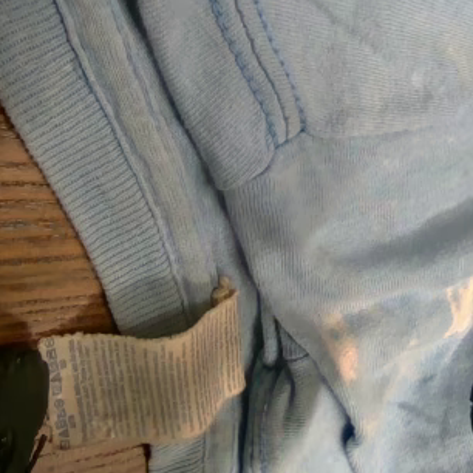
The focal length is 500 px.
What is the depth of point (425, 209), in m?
0.144
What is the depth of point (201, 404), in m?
0.118
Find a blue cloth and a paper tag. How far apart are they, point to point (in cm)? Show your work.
Blue cloth: at (394, 118), depth ≈ 12.7 cm
Paper tag: at (141, 390), depth ≈ 10.9 cm
Offset across the image ≈ 8.6 cm
Depth offset = 12.7 - 10.9 = 1.8 cm
Total distance = sqrt(offset across the image^2 + depth offset^2) = sqrt(8.6^2 + 1.8^2) = 8.8 cm
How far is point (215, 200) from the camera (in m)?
0.108
